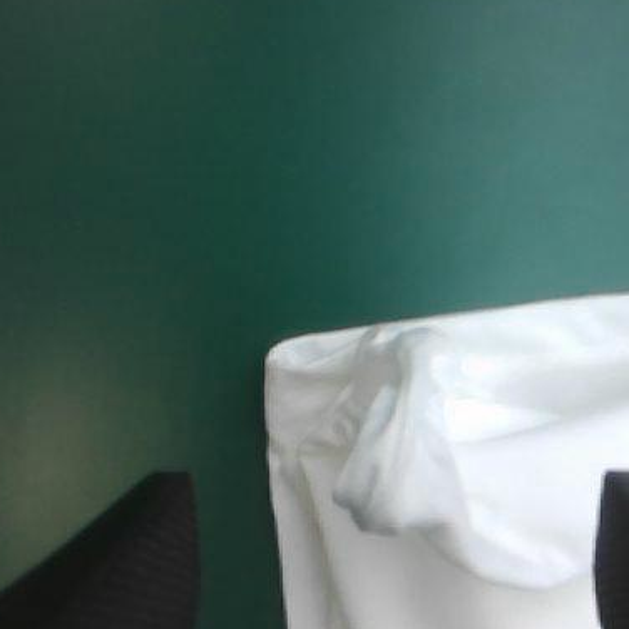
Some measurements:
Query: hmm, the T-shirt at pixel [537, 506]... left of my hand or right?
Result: Right.
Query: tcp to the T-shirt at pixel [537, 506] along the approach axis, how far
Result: 10 centimeters.
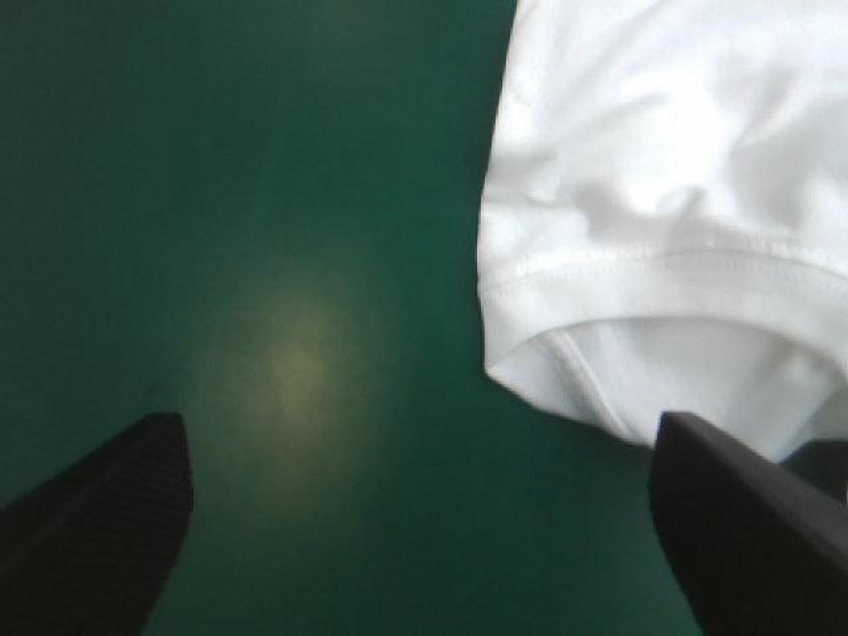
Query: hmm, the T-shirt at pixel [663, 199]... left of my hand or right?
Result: Right.
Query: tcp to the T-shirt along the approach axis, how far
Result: 11 centimeters.
